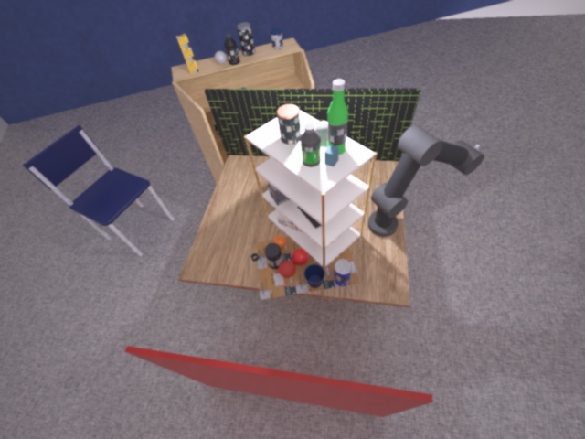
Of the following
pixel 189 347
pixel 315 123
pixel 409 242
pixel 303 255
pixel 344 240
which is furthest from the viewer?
pixel 409 242

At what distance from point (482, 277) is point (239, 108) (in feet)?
6.171

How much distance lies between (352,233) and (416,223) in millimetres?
1167

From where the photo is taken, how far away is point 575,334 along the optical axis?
172.9 cm

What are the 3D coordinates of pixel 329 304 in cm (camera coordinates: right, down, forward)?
(24.8, 56.7, 197.2)

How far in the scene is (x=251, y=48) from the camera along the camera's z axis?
170.9cm

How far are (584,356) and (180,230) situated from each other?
2.793 m

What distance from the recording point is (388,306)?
192.5 centimetres

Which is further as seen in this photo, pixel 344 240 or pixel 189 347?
pixel 189 347

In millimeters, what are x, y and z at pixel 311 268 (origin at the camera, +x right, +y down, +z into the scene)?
(77, 201, 1208)

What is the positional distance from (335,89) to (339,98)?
28 millimetres

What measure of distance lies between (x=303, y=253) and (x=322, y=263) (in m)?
0.098

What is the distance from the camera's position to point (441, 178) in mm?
2521

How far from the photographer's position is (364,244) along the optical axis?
1315 mm

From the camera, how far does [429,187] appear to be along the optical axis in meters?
2.481

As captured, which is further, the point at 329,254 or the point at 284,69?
the point at 284,69

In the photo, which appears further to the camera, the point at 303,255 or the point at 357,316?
the point at 357,316

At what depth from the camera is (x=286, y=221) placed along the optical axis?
4.460 ft

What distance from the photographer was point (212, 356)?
1.846m

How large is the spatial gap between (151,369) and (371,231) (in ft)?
5.247

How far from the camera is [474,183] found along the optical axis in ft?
8.065

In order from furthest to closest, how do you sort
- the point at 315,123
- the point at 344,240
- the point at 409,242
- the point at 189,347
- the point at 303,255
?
the point at 409,242
the point at 189,347
the point at 344,240
the point at 303,255
the point at 315,123

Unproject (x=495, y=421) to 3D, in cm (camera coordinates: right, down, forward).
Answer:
(105.7, 104.8, 152.7)
